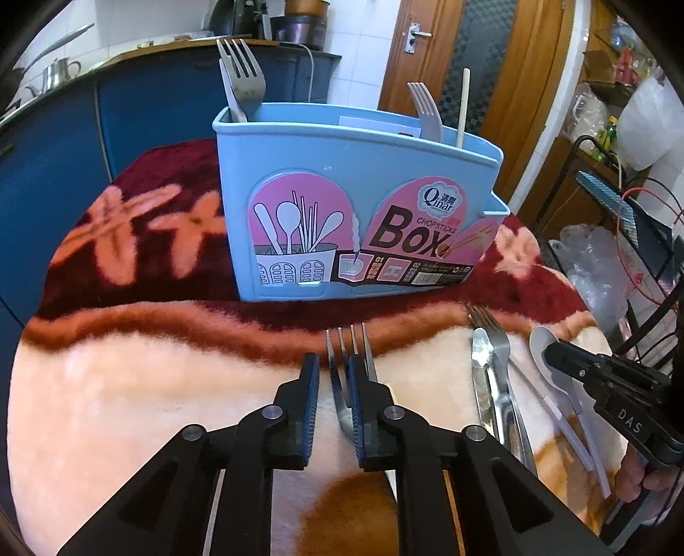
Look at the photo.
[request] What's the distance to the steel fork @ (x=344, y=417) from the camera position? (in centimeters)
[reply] 12.0
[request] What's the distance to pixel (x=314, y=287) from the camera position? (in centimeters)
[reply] 15.9
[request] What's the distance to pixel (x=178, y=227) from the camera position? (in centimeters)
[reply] 19.2
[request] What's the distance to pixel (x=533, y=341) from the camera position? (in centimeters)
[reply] 16.5
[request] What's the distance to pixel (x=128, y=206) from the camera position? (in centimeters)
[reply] 20.3
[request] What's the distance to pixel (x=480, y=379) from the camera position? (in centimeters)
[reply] 14.0
